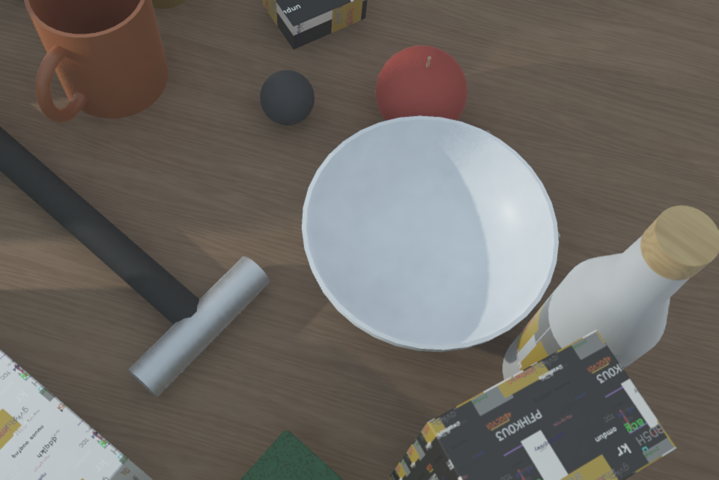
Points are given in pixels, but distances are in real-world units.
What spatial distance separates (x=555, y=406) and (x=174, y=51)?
1.464 feet

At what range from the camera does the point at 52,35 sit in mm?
542

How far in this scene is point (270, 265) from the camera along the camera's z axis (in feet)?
1.917

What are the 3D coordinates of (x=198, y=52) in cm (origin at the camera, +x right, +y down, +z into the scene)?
(-13.4, -15.6, 66.0)

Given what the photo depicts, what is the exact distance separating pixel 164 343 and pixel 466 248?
0.755 ft

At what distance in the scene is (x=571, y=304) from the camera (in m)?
0.429

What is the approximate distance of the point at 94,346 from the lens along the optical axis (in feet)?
1.804

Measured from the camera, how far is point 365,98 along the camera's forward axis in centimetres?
65.2

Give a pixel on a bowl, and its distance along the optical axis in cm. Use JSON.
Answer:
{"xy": [429, 233], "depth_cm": 60.0}

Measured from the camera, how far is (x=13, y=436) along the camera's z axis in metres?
0.426

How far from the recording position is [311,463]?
49.7 cm

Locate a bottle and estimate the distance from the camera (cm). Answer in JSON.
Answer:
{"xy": [621, 292], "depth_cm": 39.6}

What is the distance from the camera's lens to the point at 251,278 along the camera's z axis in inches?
21.73

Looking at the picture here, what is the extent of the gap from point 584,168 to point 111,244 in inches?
14.57

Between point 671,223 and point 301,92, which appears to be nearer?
point 671,223

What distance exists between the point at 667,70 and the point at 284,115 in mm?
338

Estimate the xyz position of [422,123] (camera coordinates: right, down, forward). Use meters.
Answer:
(0.046, -0.086, 0.584)

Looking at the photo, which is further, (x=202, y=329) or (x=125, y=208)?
(x=125, y=208)

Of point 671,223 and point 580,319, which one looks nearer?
point 671,223
